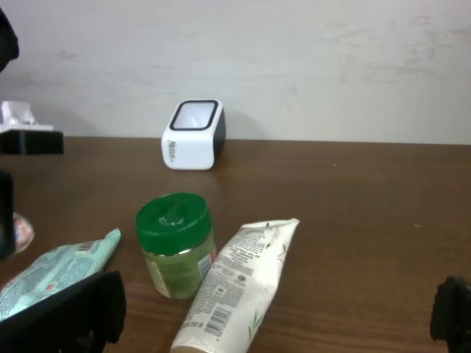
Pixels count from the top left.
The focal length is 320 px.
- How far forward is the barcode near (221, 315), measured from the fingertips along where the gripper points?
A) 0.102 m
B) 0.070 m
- A) 0.102 m
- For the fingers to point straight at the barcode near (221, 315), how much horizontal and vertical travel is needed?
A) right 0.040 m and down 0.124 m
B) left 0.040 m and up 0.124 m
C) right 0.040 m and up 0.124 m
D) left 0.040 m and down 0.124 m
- D) left 0.040 m and down 0.124 m
